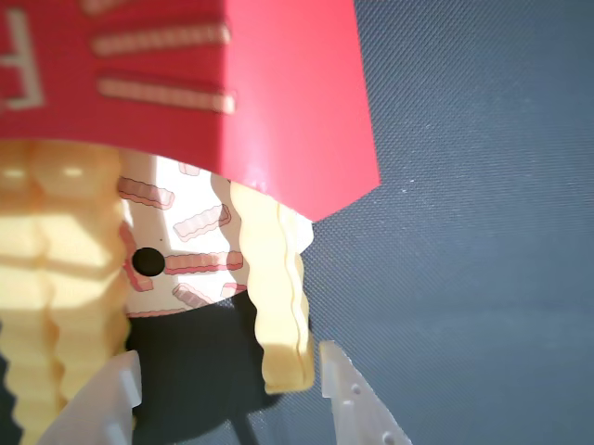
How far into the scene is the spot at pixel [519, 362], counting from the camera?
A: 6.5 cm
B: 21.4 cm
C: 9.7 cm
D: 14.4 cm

D: 14.4 cm

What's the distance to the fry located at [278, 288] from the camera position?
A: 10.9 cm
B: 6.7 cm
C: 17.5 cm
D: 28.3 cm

A: 10.9 cm

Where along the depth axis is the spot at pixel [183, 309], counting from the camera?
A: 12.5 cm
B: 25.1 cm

A: 12.5 cm

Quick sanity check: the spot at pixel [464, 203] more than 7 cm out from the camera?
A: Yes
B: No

A: Yes

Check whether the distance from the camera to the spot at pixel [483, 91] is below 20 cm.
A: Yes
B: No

A: Yes

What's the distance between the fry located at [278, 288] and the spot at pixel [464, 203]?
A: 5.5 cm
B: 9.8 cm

A: 5.5 cm

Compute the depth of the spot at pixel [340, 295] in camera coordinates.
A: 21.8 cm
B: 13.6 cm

B: 13.6 cm

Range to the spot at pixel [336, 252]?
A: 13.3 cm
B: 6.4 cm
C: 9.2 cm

A: 13.3 cm

